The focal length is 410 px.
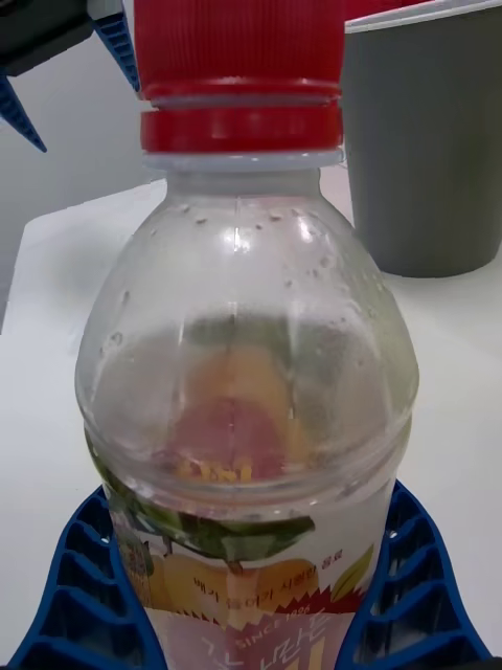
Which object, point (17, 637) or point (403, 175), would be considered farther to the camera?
point (403, 175)

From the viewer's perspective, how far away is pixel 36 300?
1.757 feet

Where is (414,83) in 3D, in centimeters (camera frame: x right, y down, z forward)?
(13.1, -19.9, 31.6)

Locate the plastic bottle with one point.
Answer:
(246, 345)

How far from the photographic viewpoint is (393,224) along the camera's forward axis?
40.9cm

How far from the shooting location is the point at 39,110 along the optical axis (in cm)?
110.0

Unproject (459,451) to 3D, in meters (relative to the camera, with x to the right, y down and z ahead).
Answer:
(0.141, 0.075, 0.271)

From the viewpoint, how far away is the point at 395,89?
1.069 feet

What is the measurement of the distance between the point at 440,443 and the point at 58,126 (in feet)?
4.177

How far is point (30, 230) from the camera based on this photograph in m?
0.766

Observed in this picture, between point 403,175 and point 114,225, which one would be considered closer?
point 403,175

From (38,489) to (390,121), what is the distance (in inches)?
15.92

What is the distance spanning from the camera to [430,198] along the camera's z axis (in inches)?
14.73

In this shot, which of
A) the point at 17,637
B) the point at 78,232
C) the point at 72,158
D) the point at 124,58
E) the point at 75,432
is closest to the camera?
the point at 17,637

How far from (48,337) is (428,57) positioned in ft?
1.456

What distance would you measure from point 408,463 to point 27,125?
1.476 feet

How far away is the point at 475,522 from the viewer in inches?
9.16

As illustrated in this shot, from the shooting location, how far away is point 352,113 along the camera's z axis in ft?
1.220
